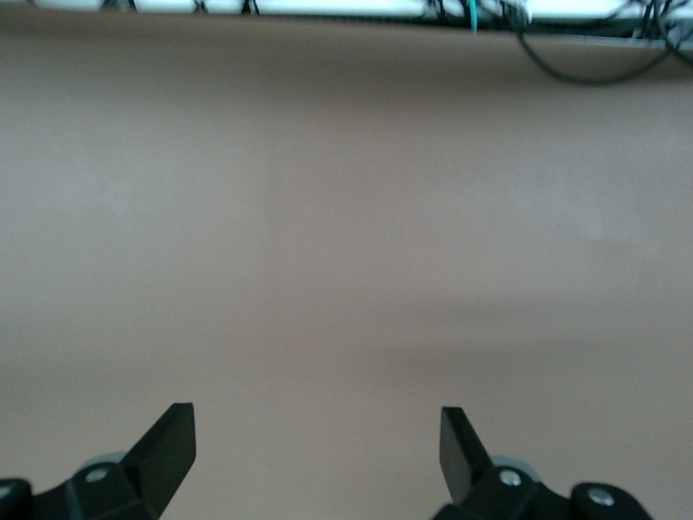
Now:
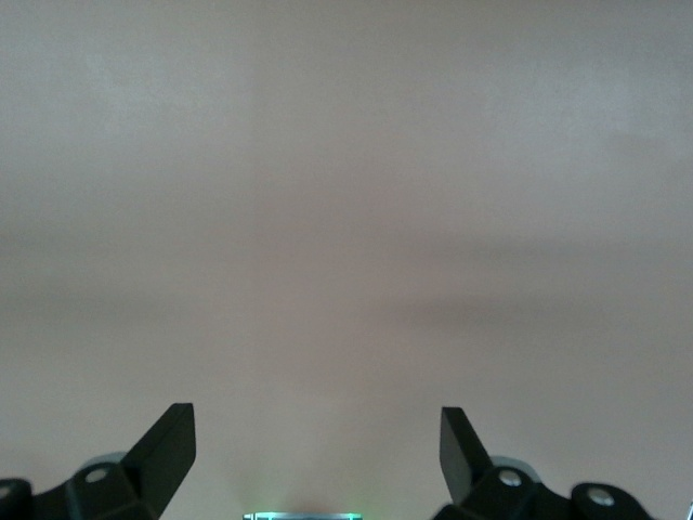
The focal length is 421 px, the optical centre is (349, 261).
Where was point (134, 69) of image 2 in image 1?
[159, 212]
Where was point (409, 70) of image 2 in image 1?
[406, 200]
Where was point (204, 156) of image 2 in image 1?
[221, 285]
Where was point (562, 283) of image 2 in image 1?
[566, 382]
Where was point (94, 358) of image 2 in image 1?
hidden
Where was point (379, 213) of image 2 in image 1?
[387, 328]
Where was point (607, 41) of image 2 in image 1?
[573, 167]
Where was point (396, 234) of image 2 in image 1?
[405, 347]
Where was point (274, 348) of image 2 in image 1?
[290, 469]
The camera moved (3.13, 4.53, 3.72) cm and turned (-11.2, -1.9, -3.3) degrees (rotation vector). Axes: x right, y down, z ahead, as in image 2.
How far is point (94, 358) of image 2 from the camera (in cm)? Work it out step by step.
In image 1: hidden, so can't triangulate
Estimated depth ≈ 59.9 cm
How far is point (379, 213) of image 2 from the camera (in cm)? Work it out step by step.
In image 1: (387, 328)
Lens distortion: small
With the camera's turn undone = (387, 328) rotated by (11.2, 1.9, 3.3) degrees = (399, 248)
Parallax in y = 248 - 213 = 35 px
Pixels from centre = 248 - 261 = -13 px
Depth = (focal length × move down - pixels from centre × move ahead) / parallax = (421 × 4.53 - (-13) × 3.72) / 35 = (1907.13 - (-48.36)) / 35 = 1955.49 / 35 = 55.9 cm
